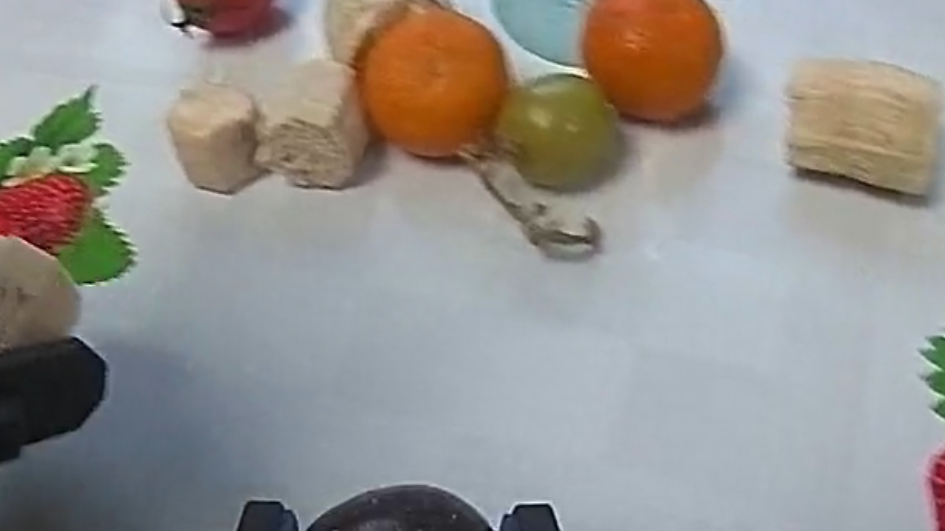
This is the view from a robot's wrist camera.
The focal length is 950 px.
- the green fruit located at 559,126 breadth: 0.026 meters
